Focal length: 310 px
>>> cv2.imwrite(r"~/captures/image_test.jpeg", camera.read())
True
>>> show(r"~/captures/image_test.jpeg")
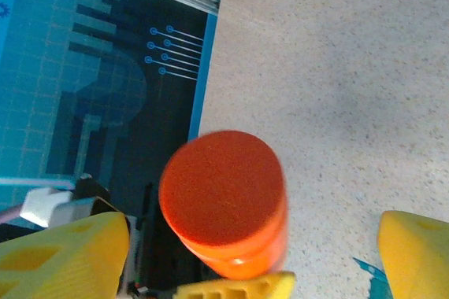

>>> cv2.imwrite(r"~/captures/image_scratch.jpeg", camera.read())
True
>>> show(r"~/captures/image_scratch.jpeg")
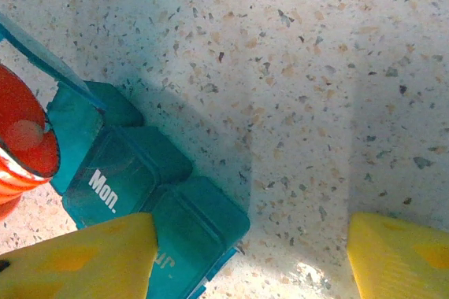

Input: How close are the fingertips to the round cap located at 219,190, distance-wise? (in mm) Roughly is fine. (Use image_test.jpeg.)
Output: ~31 mm
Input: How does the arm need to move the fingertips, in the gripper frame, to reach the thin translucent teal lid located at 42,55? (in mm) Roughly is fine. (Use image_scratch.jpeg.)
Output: left: 68 mm, up: 45 mm, forward: 28 mm
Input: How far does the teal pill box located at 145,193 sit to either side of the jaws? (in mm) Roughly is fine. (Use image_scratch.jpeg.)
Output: left: 34 mm
